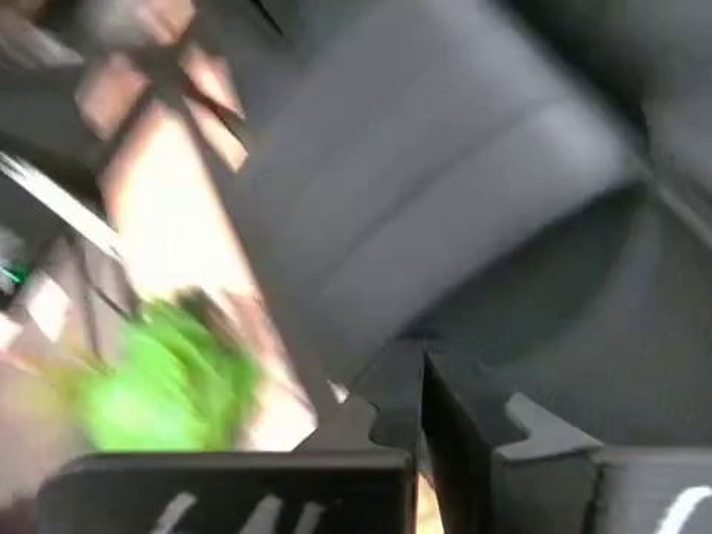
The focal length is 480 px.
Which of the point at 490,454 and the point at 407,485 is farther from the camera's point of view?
the point at 490,454

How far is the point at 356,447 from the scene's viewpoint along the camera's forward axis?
0.191ft

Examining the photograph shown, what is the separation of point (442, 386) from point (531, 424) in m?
0.019

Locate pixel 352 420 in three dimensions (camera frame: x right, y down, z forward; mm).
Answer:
(0, 21, 65)

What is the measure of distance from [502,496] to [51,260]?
29.73 inches

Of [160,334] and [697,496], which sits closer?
[697,496]

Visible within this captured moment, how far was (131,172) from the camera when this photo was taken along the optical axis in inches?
22.49

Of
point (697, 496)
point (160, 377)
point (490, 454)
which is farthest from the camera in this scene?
point (160, 377)

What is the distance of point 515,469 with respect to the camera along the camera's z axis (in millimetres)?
52

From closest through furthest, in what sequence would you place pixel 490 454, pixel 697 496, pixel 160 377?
pixel 697 496
pixel 490 454
pixel 160 377

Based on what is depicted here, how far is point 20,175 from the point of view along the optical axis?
1.899 ft

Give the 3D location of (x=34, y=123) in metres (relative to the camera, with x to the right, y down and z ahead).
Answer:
(-0.389, -0.173, 0.596)

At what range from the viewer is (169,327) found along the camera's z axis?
21.2cm

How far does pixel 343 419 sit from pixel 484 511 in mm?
22

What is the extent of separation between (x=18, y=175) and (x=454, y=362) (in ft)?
2.150

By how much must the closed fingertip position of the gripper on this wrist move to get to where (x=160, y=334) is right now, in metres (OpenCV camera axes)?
(-0.099, 0.010, 0.103)

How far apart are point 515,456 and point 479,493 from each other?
0.011 metres

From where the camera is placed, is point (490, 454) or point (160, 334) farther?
point (160, 334)

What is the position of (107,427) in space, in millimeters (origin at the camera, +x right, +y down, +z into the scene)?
(-112, 73, 221)

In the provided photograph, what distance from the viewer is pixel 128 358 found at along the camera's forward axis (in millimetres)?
220

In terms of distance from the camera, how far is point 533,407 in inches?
2.69

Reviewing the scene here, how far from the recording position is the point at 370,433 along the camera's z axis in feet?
0.202

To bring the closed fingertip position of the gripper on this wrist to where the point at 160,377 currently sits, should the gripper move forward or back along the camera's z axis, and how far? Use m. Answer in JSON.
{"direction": "forward", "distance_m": 0.096}

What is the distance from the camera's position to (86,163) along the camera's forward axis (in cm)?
63.8

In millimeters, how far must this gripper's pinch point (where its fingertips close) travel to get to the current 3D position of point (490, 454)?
50

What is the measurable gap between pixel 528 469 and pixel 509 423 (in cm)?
1.5
